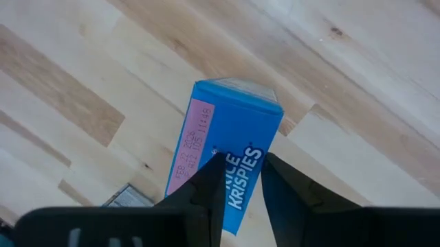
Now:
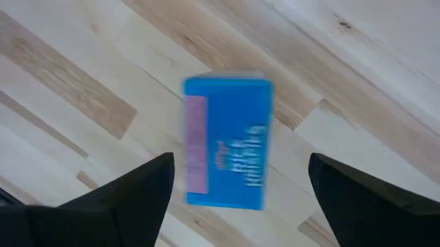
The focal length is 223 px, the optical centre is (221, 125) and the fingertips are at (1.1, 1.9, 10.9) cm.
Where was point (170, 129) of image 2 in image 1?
[160, 136]
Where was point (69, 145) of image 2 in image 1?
[52, 153]
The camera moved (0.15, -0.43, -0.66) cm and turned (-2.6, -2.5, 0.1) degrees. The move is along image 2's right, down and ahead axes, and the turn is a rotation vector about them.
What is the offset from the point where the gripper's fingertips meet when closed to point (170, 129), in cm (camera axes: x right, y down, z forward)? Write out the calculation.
Match in image 1: (160, 136)
Lens distortion: small
With the camera's turn undone = (160, 136) rotated by (2.6, 2.5, -0.1) degrees = (170, 126)
Shift in y = 126 - 129 = -3 px, too small to triangulate
Estimated depth: about 24.8 cm
Right of the camera = (x - centre x) * depth / focal length = (170 - 221) * 24.8 / 223 = -5.7 cm
Down from the camera = (y - centre y) * depth / focal length = (129 - 125) * 24.8 / 223 = 0.4 cm
Offset = (right, down, depth) - fingertips = (-5.7, 0.4, 24.8) - (1.1, 1.9, 10.9) = (-6.8, -1.5, 13.9) cm
Between the fingers? no
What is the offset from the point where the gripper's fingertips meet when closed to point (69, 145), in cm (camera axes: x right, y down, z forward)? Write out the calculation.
Match in image 1: (52, 153)
Lens distortion: small
With the camera's turn undone = (52, 153) rotated by (2.6, 2.5, -0.1) degrees = (68, 142)
Shift in y = 142 - 145 = -3 px, too small to triangulate
Estimated depth: about 27.8 cm
Right of the camera: about -19.2 cm
Down from the camera: about 2.6 cm
Offset = (right, down, depth) - fingertips = (-19.2, 2.6, 27.8) - (1.1, 1.9, 10.9) = (-20.3, 0.7, 16.9) cm
Between the fingers? no
